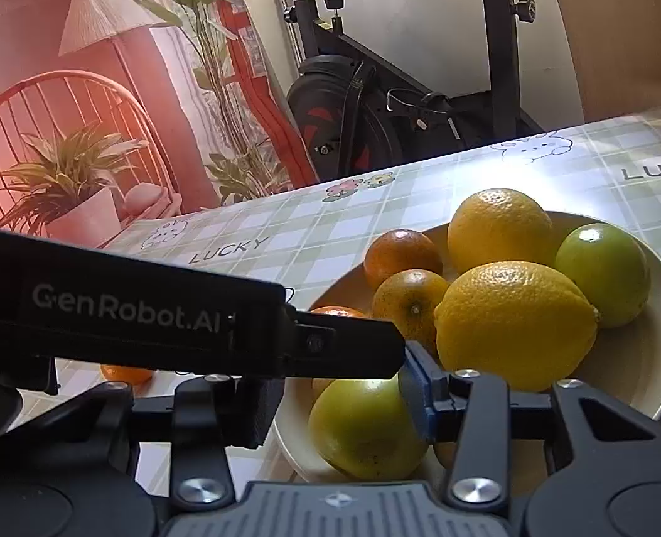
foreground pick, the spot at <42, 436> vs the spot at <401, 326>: spot at <42, 436>
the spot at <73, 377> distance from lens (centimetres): 35
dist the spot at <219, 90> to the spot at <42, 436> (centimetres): 110
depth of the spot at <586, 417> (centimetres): 8
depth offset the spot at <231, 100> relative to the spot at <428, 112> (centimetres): 24
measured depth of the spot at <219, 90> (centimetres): 104
